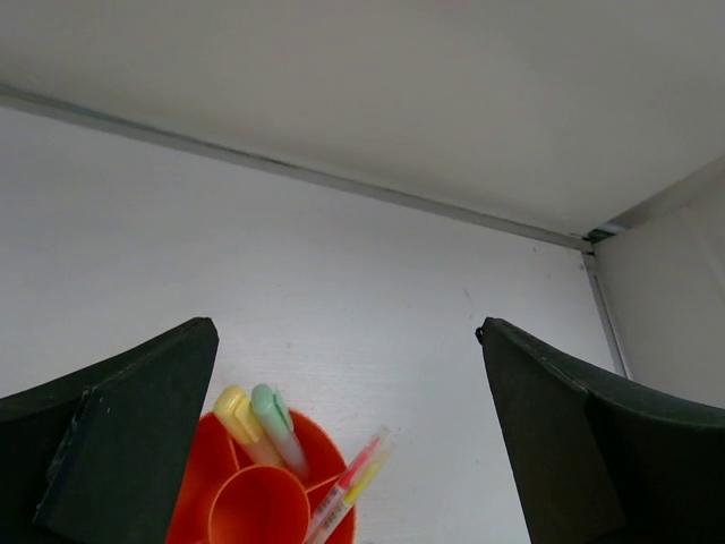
[request] What's the depth to point (648, 279)? (in cm) Return JSON.
[reply] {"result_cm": 73.6}
[request] Is point (148, 279) more than 26 cm from where the picture was taken? Return JSON.
[reply] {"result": true}
[request] So which is further, point (612, 117) or point (146, 19)? Return JSON.
[reply] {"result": "point (612, 117)"}
[request] Is the distance from the camera to point (386, 272) greater than the distance to point (122, 405)? Return JSON.
[reply] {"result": true}
[request] depth from camera for point (259, 258)
(in cm) Return JSON.
[reply] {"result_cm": 47.1}
[request] What's the length of the vector from point (648, 279) to point (148, 279)? (in cm) Return JSON.
[reply] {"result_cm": 75.0}
